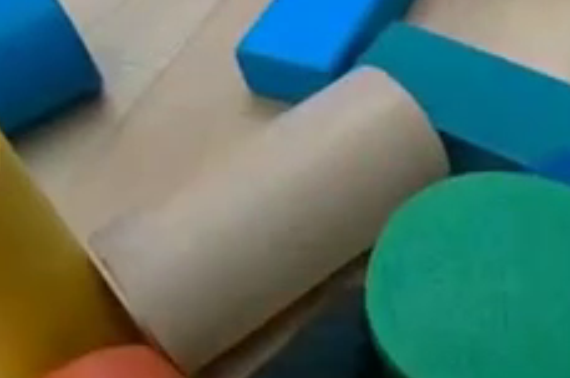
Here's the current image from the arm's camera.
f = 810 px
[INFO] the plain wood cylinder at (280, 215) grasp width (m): 0.027
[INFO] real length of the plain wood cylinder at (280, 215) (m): 0.062
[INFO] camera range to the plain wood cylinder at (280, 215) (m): 0.135
